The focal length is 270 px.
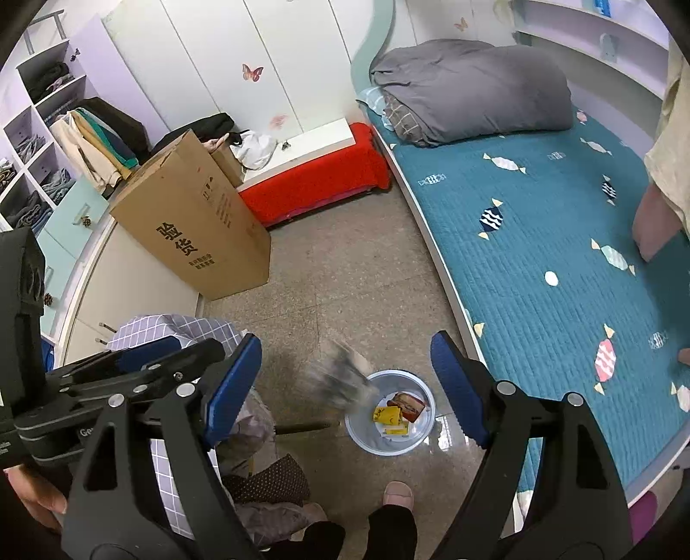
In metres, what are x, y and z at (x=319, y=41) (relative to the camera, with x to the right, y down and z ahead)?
(-0.145, -1.176, 1.023)

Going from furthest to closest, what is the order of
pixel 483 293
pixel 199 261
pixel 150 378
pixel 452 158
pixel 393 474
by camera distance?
pixel 199 261 > pixel 452 158 > pixel 393 474 > pixel 483 293 > pixel 150 378

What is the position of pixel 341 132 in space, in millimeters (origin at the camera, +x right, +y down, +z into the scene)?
(-28, -707, 1293)

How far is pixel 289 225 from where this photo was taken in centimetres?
158.7

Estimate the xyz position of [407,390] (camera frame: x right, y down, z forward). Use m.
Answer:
(0.194, 0.404, 0.774)

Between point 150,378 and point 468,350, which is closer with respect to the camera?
point 150,378

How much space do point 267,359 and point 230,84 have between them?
1.46 meters

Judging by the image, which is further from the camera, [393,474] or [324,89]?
[324,89]

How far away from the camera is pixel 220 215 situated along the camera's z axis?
1.07m

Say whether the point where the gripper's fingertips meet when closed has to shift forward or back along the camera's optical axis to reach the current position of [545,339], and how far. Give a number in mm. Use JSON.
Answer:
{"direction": "forward", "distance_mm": 311}

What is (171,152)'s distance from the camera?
2.652ft

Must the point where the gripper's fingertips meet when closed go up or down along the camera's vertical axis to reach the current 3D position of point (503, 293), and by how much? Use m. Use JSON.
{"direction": "down", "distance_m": 0.030}

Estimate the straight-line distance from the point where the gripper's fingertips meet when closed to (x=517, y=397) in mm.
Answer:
85

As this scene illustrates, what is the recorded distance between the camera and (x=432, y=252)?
2.596ft

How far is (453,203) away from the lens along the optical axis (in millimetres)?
742

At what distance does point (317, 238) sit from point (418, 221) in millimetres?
705

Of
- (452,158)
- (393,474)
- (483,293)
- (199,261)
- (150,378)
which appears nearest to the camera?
(150,378)

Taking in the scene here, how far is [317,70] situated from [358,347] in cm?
141.4

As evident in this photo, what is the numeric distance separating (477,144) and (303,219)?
1.06 m

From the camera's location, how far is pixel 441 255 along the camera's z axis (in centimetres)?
68.3

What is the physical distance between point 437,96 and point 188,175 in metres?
1.01

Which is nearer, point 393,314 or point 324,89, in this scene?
point 393,314

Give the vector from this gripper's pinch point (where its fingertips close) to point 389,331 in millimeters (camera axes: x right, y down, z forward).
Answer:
(167, 226, 900)

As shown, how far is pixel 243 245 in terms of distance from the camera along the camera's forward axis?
121.8cm

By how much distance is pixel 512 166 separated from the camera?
0.76 m

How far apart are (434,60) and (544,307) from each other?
112.0 centimetres

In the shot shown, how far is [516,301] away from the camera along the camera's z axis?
1.693 feet
